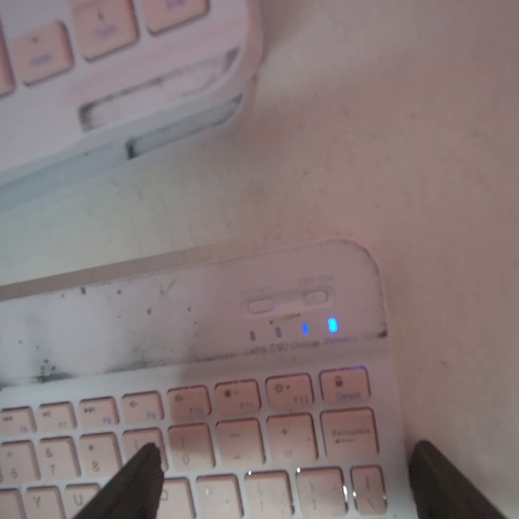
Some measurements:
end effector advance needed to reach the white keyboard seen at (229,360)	20 millimetres.
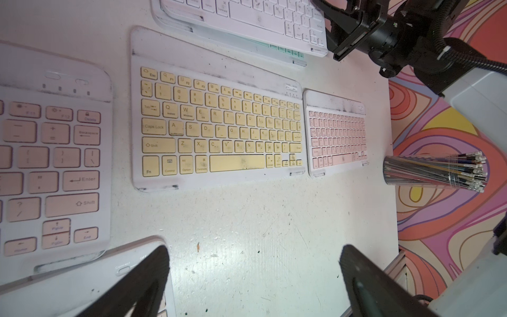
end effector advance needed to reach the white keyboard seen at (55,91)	80 millimetres.
